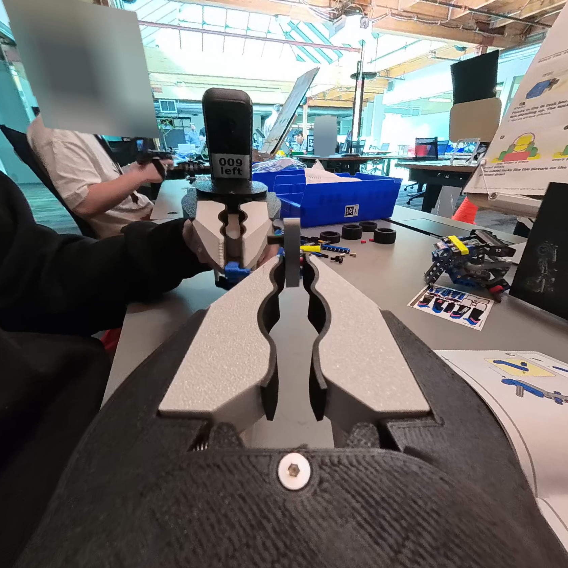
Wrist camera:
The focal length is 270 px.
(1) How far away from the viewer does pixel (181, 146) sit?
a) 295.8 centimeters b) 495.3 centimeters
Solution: b
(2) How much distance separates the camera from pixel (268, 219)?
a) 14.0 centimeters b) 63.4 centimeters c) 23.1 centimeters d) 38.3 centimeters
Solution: c
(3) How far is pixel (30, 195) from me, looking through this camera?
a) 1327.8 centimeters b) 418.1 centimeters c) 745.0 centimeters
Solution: b
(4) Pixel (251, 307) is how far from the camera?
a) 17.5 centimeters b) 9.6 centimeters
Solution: b
